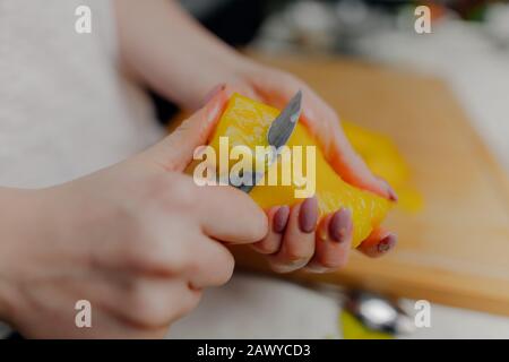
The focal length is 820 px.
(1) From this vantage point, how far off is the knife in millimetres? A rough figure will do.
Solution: 358 millimeters
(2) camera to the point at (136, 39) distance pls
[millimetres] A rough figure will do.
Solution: 512 millimeters
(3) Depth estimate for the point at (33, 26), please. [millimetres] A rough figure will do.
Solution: 452 millimeters
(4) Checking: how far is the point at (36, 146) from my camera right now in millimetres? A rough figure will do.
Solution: 457 millimeters
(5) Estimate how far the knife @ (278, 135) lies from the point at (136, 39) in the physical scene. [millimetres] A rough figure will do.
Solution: 188 millimeters
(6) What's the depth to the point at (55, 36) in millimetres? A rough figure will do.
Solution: 466 millimeters
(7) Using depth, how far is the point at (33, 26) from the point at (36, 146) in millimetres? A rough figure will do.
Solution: 66 millimeters
